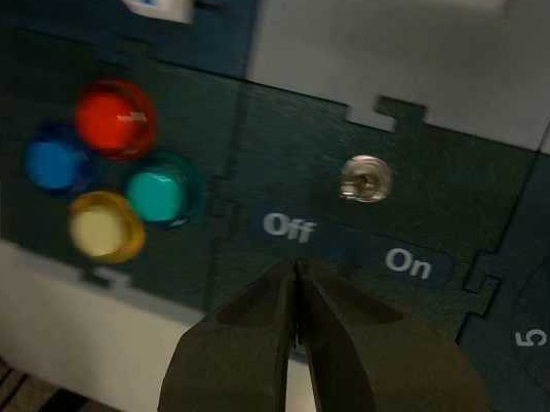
Query: Pixel [515, 94] is how far from the camera?
A: 0.137 m
B: 1.120 m
C: 0.275 m
D: 0.555 m
Result: A
Query: How far are pixel [295, 62] and pixel [112, 211] from each other?
A: 0.096 m
B: 0.050 m
Result: A
Query: Camera distance of pixel [314, 171]?
A: 0.296 m
B: 0.087 m
C: 0.161 m
Result: C
Query: If I'm looking through this camera, how far away is pixel [112, 211]?
A: 0.083 m
B: 0.181 m
Result: B
Query: Please determine whether pixel [537, 29] is closer to the camera than pixel [233, 117].
A: Yes
B: No
Result: A
Query: Is distance camera to pixel [384, 79] smaller than 0.1 m?
A: No
B: Yes
Result: A
Query: please estimate depth for pixel [295, 62]
A: 0.016 m
B: 0.150 m
C: 0.071 m
D: 0.034 m
Result: B
